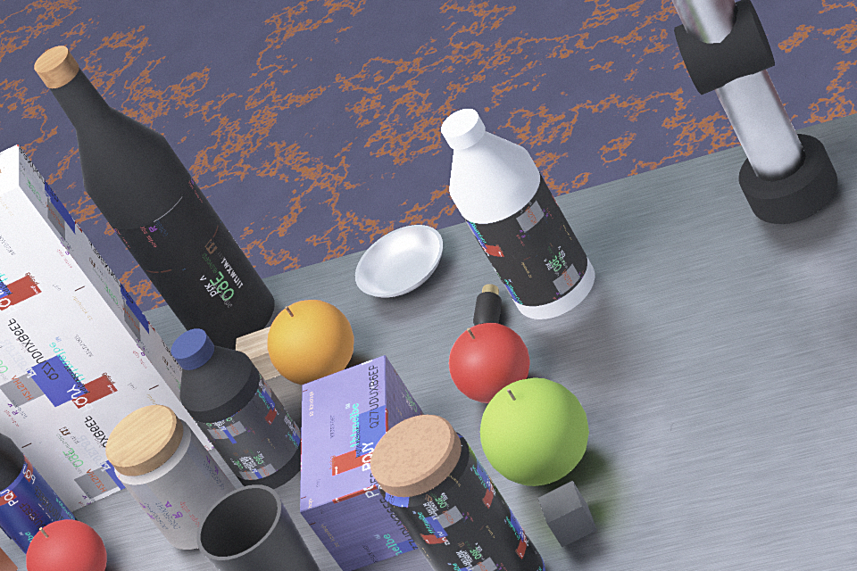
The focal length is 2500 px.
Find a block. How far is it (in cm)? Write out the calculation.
Location: (567, 514)
Opposite edges: (554, 489), (579, 538)
Size in the image = √((579 - 554)² + (538 - 489)²) = 55 px
True size ≈ 3.8 cm
Distance from the camera = focal length · true size / size in the image = 2500 · 3.8 / 55 = 172.7 cm
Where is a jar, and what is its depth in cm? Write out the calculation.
Location: (167, 471)
Opposite edges: (136, 501), (204, 448)
Size in the image = √((204 - 136)² + (501 - 448)²) = 86 px
True size ≈ 6.5 cm
Distance from the camera = focal length · true size / size in the image = 2500 · 6.5 / 86 = 189.0 cm
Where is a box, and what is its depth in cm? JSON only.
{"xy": [70, 343], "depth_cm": 191.2}
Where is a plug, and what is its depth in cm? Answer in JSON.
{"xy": [487, 305], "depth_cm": 194.3}
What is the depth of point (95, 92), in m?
1.945
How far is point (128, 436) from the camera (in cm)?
188.0
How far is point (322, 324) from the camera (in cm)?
195.7
